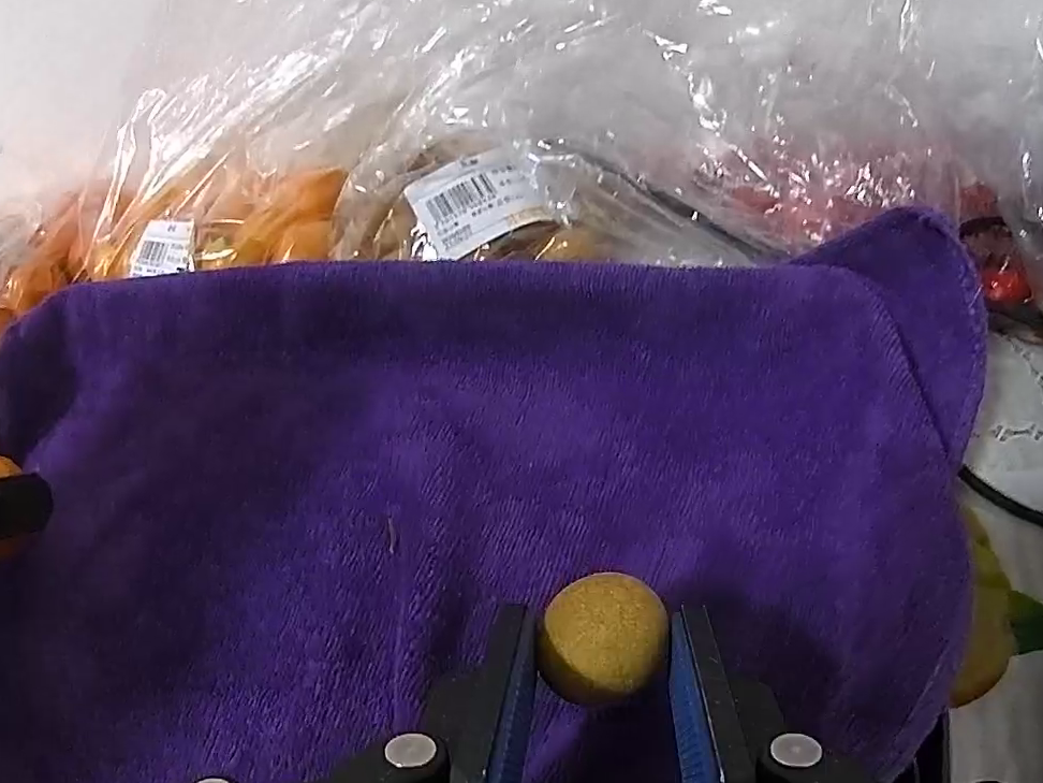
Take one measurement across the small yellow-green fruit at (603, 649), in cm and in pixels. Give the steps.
Physical size ~ 2.4 cm
Endpoints: (603, 573), (603, 704)
Size in the image = 704 - 573 = 131 px
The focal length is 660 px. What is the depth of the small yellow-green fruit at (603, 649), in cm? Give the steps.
Depth = focal length * physical size / size in the image = 660 * 2.4 / 131 = 12.1 cm
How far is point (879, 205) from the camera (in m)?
0.179
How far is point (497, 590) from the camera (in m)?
0.149
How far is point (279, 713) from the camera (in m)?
0.131
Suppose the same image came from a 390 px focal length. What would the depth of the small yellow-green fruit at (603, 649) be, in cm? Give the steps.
Depth = focal length * physical size / size in the image = 390 * 2.4 / 131 = 7.1 cm
